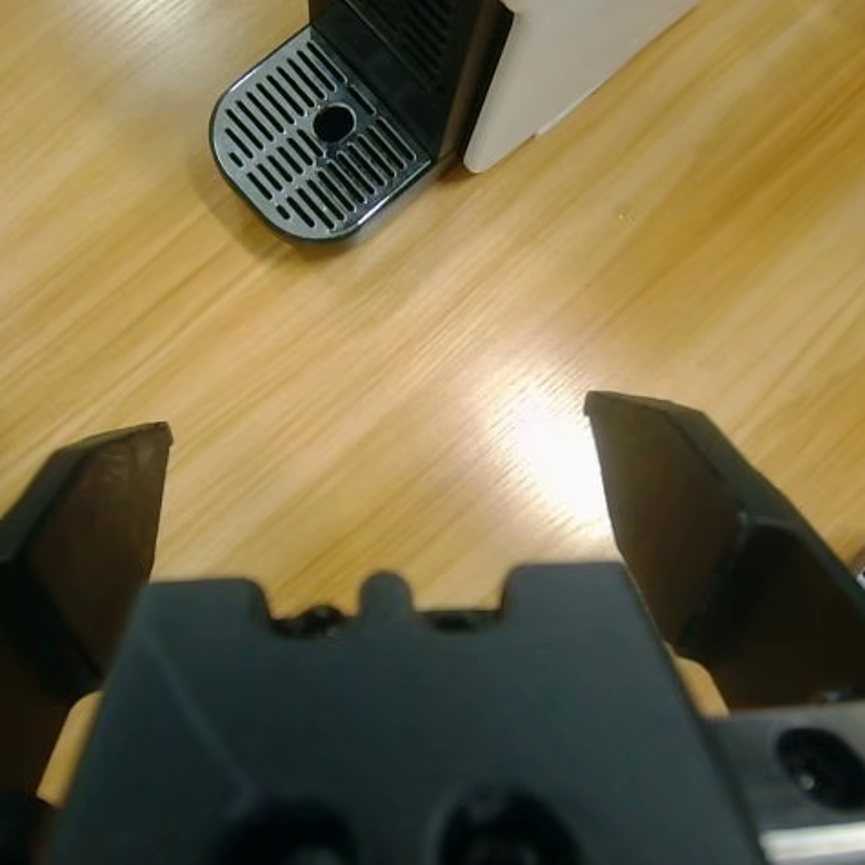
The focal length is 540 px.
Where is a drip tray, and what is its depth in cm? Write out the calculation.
Pixel: (308, 146)
Opposite edges: (245, 75), (372, 215)
Span in pixels = sqrt((372 - 245)**2 + (215 - 75)**2) = 189 px
Actual span ~ 8.4 cm
Distance from the camera = focal length * actual span / span in pixels = 540 * 8.4 / 189 = 24.0 cm
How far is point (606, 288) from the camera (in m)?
0.272
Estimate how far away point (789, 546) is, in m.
0.072
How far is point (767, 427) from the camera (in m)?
0.274
